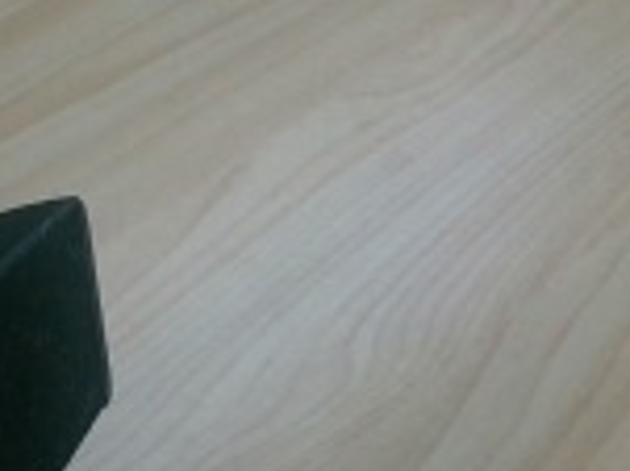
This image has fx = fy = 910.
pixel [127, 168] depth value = 30.6 centimeters
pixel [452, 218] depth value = 29.0 centimeters
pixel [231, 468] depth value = 25.5 centimeters
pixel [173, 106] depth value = 31.7 centimeters
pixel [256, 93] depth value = 31.8 centimeters
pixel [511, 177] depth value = 29.7 centimeters
